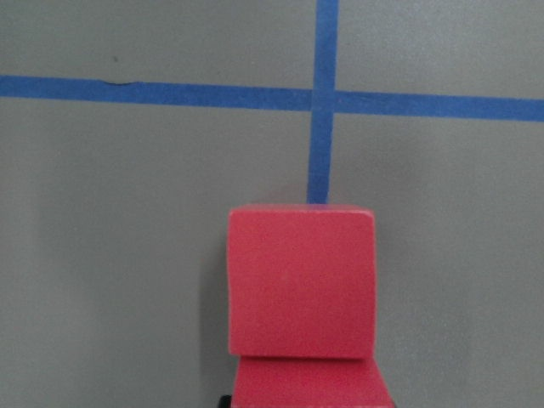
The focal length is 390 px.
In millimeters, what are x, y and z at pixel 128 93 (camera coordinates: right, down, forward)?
(-67, -51, 184)

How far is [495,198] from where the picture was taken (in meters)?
0.178

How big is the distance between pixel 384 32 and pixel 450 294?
0.124 metres

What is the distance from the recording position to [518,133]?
177mm

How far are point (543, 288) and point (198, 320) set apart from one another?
160 millimetres

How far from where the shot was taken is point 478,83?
177 mm

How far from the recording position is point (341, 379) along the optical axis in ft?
0.417

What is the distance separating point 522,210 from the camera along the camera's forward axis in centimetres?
17.8

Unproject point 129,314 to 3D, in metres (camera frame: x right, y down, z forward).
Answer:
(-0.068, 0.053, 0.188)

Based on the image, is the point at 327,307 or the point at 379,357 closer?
the point at 327,307

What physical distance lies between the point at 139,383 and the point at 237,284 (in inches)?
3.80

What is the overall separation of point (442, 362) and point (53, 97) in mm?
221

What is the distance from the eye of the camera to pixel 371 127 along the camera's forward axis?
18.0 centimetres

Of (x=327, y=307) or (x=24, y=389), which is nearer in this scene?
(x=327, y=307)

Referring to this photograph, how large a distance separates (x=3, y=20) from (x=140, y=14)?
0.067m

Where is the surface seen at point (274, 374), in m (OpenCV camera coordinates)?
(0.001, 0.057, 0.130)

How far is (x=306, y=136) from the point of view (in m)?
0.181

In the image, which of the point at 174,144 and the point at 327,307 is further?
the point at 174,144

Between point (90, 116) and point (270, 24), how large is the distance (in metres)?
0.095

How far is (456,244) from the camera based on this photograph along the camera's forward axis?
0.591 ft

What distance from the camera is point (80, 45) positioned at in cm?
18.4
